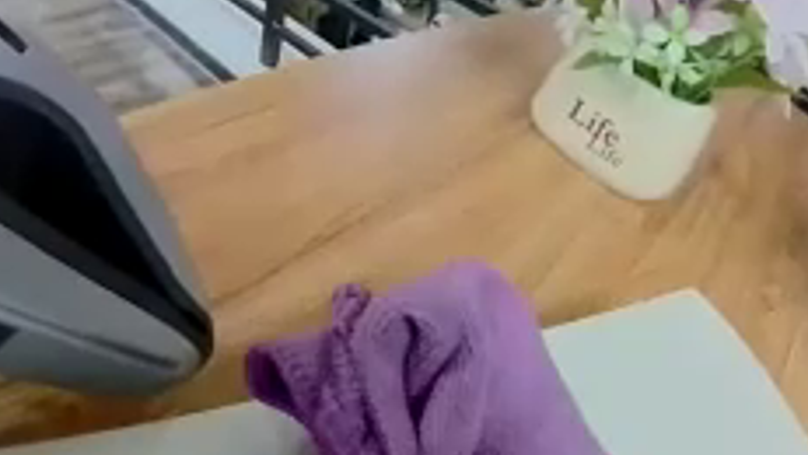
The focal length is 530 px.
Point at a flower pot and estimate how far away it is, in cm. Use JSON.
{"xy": [610, 120], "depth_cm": 33.7}
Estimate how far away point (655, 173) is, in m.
0.342
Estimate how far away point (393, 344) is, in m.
0.113
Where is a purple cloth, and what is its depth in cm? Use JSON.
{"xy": [431, 397], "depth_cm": 11.1}
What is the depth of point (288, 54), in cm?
162.3
